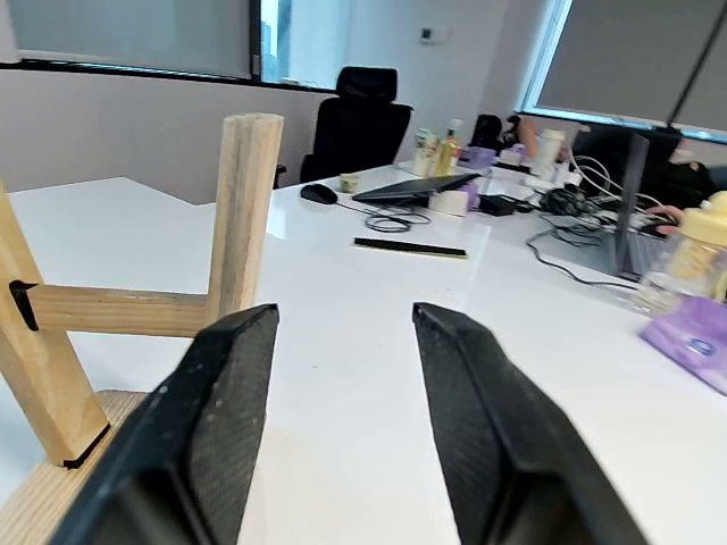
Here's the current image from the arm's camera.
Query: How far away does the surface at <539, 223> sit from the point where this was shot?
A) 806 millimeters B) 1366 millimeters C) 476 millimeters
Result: A
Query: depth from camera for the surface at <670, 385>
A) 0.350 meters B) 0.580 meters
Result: A
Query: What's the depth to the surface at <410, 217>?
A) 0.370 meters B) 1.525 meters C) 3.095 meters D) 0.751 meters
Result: D
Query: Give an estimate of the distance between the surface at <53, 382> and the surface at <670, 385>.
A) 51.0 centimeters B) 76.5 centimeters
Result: A
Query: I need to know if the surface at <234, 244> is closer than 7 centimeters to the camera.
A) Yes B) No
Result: B
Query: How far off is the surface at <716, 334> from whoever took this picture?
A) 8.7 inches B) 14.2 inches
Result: B
